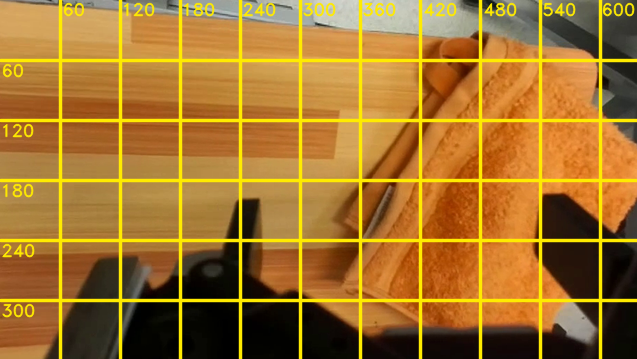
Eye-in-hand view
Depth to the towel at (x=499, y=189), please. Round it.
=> 0.32 metres
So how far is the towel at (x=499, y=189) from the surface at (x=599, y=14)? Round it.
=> 0.80 metres
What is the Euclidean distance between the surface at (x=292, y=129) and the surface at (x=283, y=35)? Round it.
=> 0.05 metres
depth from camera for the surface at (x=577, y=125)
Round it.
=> 0.32 metres
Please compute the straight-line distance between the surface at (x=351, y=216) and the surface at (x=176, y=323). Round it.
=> 0.22 metres
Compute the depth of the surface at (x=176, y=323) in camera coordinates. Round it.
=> 0.10 metres
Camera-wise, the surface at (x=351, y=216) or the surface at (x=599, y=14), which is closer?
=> the surface at (x=351, y=216)
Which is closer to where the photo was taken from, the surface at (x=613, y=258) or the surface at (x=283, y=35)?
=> the surface at (x=613, y=258)
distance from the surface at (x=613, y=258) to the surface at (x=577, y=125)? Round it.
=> 0.22 metres
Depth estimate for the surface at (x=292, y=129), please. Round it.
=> 0.30 metres
